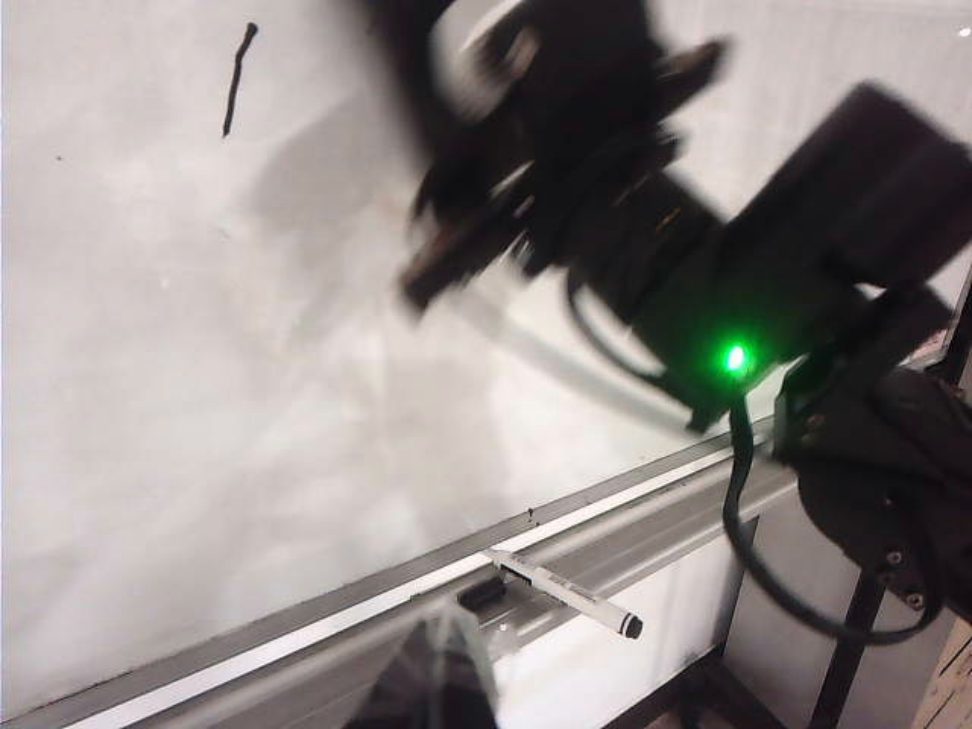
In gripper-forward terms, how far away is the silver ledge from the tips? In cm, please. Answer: 26.3 centimetres
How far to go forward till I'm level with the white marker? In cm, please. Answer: 27.9 centimetres
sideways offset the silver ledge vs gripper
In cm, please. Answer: left: 7.3 centimetres
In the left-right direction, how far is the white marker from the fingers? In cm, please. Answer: right: 5.2 centimetres
